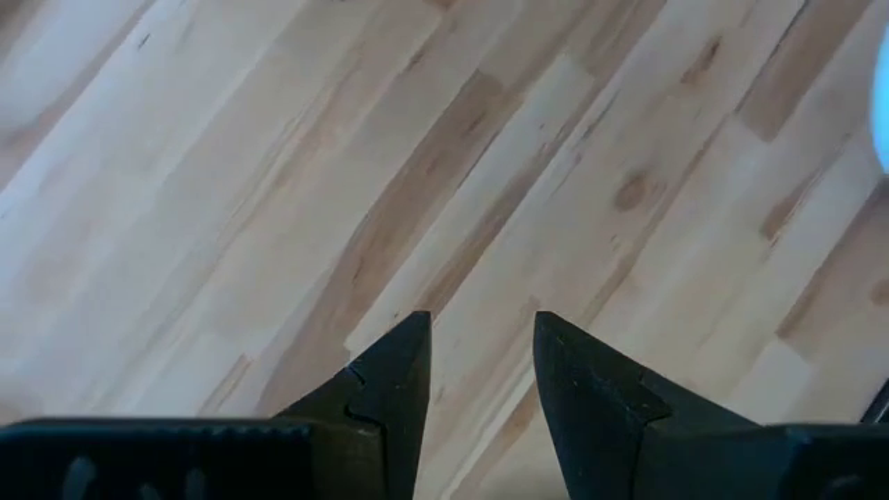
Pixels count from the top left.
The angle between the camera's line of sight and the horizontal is 87°.
